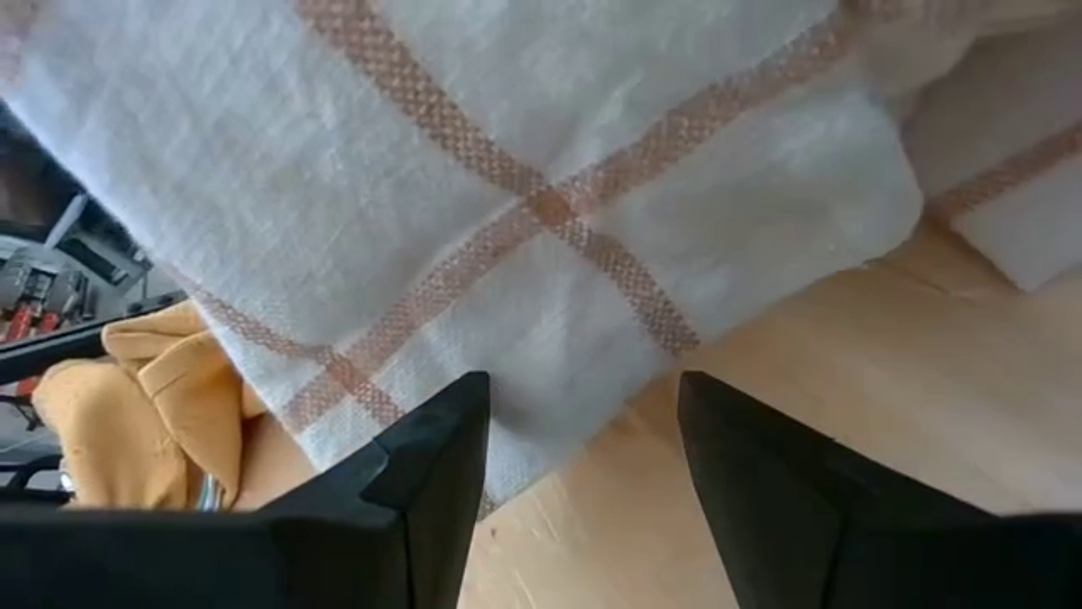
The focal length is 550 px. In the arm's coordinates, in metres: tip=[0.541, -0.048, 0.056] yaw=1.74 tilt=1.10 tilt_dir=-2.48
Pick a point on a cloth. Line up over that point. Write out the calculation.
Cloth: pixel (110, 411)
Spot straight below the gripper: (718, 451)
Error right in the picture ≈ -0.360 m
Error up in the picture ≈ 0.076 m
Picture right, in the arm's axes = (cos(yaw), sin(yaw)) = (cos(1.74), sin(1.74)) = (-0.168, 0.986)
Picture up, in the arm's axes = (-sin(yaw), cos(yaw)) = (-0.986, -0.168)
Move = error right × picture right + error up × picture up = -0.360 × (-0.168, 0.986) + 0.076 × (-0.986, -0.168) = (-0.014, -0.368) m
New position = tip + move = (0.541, -0.048) + (-0.014, -0.368) = (0.527, -0.416) m
Distance to move = √((-0.014)² + (-0.368)²) = 0.368 m
Already lined up (within 0.02 m)? 0.368 ≥ 0.02, so no
